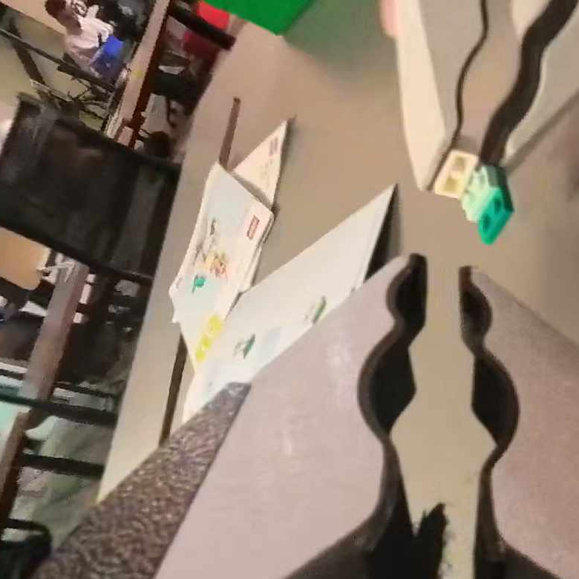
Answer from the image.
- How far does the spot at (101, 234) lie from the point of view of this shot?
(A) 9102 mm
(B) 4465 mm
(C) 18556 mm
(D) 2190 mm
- (D) 2190 mm
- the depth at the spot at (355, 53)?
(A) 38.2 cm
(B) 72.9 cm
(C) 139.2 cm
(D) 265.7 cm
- (A) 38.2 cm
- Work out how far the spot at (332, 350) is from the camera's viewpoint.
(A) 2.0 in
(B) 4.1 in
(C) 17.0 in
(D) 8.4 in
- (B) 4.1 in
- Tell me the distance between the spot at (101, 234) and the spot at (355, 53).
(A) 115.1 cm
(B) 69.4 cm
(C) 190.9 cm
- (C) 190.9 cm
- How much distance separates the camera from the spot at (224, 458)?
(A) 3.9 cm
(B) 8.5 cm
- (B) 8.5 cm
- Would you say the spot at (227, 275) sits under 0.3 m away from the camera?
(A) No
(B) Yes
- (A) No
